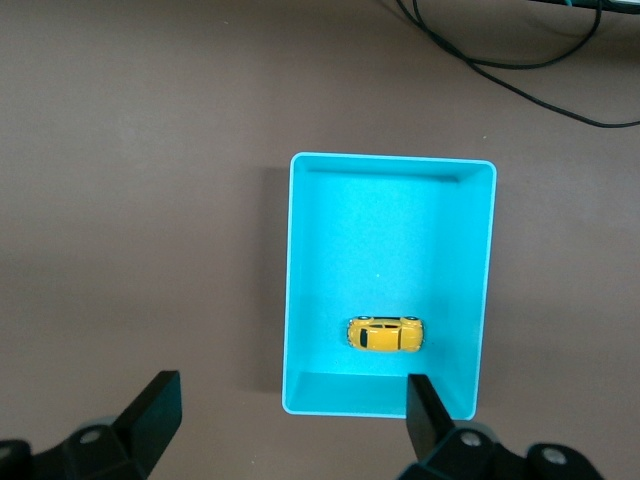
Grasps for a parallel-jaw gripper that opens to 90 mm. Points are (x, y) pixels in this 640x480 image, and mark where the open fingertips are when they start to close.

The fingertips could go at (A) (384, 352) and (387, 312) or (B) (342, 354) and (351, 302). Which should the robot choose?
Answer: A

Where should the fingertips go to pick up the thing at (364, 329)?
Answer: [[383, 357], [391, 307]]

